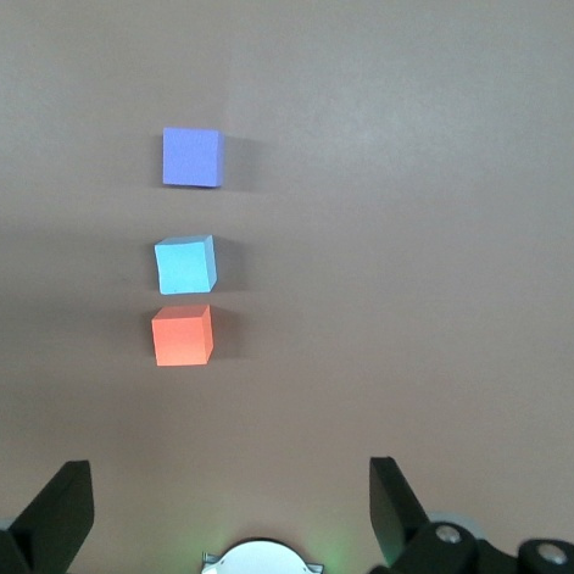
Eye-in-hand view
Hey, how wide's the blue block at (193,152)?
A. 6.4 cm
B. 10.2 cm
A. 6.4 cm
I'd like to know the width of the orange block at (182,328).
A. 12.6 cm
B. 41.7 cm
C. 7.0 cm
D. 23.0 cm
C. 7.0 cm
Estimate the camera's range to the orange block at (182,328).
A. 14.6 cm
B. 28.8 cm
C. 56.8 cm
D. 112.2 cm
C. 56.8 cm
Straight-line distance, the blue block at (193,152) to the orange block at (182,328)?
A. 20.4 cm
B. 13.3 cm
A. 20.4 cm
